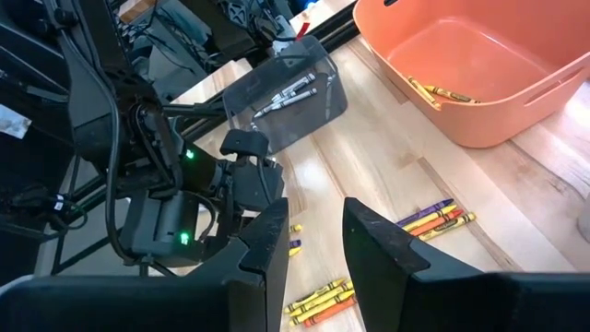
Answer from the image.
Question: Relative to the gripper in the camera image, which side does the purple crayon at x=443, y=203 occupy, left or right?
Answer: right

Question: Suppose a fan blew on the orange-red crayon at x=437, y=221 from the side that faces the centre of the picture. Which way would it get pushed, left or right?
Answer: right

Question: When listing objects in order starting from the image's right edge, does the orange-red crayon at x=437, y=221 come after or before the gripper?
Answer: before

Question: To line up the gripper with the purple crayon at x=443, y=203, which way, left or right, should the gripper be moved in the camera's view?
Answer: right

